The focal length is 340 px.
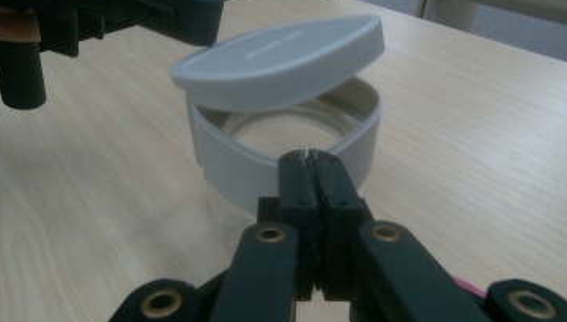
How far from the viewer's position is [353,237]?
7.2 cm

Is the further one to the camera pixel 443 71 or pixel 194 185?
pixel 443 71

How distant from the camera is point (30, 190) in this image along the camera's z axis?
0.25 meters

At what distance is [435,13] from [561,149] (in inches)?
63.62

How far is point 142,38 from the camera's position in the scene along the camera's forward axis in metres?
0.44

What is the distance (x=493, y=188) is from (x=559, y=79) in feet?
0.68

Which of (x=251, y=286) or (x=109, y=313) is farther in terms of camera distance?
(x=109, y=313)

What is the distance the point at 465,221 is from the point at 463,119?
0.12 m

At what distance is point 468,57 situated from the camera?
40.2cm

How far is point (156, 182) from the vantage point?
25.5 cm

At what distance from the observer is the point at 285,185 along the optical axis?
8.6cm

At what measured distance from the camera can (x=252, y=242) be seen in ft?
0.22

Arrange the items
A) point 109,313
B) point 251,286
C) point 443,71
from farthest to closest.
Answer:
point 443,71 > point 109,313 > point 251,286

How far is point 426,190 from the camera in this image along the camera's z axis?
250 millimetres

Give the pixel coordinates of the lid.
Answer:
(281, 60)

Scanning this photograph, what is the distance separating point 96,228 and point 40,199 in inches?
2.27

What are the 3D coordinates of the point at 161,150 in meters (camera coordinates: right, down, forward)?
(-0.101, -0.009, 0.281)

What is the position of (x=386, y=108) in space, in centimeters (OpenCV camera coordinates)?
(9.7, -5.0, 32.5)
